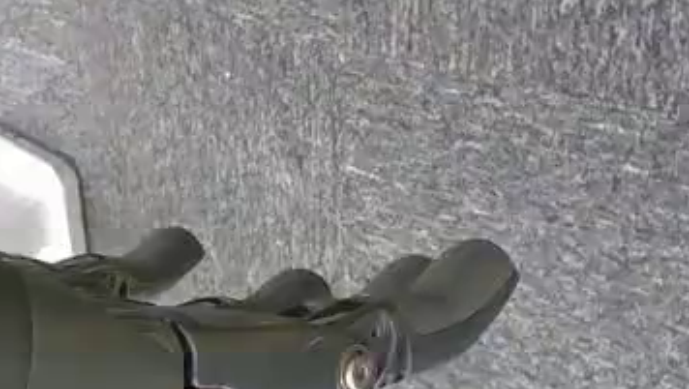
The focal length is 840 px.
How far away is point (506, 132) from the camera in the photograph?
0.776 m

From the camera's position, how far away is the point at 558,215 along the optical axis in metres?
0.770

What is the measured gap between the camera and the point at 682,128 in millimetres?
668

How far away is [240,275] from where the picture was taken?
113.5 centimetres

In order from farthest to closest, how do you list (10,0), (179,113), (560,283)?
(10,0) → (179,113) → (560,283)

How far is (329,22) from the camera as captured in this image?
0.876 m

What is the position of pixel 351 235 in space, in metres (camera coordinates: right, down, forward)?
(0.006, 0.046, 0.963)

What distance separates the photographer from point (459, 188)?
834 mm

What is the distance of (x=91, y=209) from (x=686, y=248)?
0.955 metres

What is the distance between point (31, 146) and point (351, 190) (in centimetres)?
73.5

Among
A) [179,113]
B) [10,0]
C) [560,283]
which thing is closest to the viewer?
[560,283]

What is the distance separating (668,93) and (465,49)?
0.609 ft

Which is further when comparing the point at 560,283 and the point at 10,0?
the point at 10,0

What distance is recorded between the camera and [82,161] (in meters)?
1.336

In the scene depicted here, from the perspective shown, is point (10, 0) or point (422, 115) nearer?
point (422, 115)

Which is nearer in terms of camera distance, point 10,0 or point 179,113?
point 179,113

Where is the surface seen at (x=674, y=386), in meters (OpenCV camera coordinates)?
(0.283, 0.165, 0.750)

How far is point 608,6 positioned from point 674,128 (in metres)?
0.108

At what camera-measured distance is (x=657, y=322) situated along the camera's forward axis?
74.0cm

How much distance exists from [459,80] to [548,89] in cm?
9.0

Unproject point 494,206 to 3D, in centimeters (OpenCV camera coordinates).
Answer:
(14.1, 1.1, 81.3)

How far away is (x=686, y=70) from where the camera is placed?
652 millimetres

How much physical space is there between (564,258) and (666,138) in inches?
6.09
